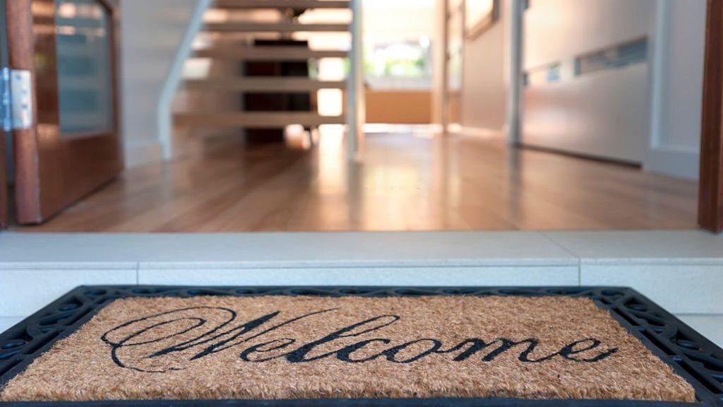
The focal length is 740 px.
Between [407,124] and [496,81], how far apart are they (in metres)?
6.88

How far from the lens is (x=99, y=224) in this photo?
1.66m

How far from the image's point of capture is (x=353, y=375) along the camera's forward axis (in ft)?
2.86

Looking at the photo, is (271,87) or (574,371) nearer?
(574,371)

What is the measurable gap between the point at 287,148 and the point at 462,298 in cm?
394

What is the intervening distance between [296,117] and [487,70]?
3.14 meters

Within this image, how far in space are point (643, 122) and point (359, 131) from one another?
155 centimetres

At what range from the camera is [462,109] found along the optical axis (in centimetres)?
827

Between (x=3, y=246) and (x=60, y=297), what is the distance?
0.24 meters

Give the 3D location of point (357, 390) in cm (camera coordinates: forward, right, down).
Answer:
(83, 0, 21)

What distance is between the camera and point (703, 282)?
4.14 ft

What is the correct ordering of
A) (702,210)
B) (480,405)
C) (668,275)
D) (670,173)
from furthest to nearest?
(670,173), (702,210), (668,275), (480,405)

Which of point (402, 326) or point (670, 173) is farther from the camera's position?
point (670, 173)

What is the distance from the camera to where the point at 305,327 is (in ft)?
3.48

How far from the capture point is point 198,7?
4.39 m

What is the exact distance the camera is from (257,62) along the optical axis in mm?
5824

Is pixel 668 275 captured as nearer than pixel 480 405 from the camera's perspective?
No

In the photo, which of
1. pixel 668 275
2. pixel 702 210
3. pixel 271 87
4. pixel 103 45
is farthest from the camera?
pixel 271 87

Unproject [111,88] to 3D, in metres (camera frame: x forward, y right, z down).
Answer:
(2.47, -0.83, -0.38)

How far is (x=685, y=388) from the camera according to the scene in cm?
82

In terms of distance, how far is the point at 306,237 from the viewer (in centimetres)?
147

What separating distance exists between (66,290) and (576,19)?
347cm

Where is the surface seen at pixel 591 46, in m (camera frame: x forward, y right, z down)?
(3.84, 1.19, -0.82)
